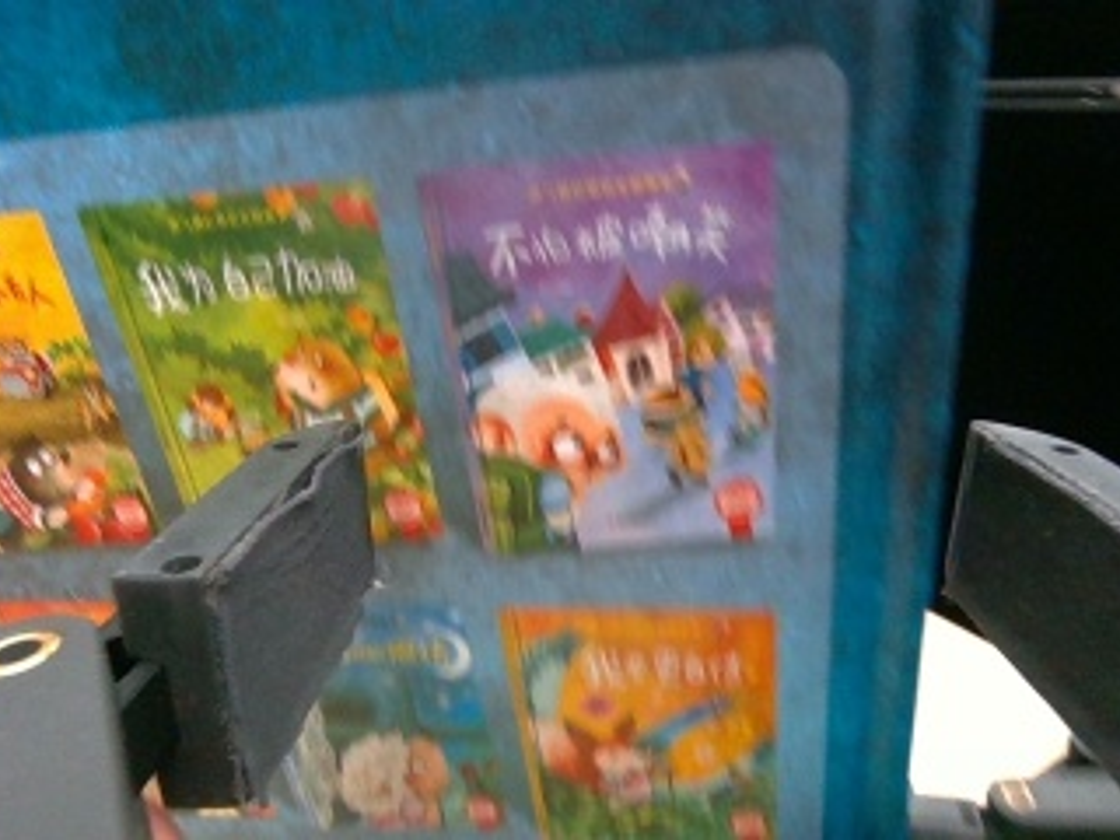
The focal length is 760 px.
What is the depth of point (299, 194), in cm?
9.2
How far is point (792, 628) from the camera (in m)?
0.111
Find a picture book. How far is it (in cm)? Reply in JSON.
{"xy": [603, 253], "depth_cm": 9.1}
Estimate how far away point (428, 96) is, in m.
0.088
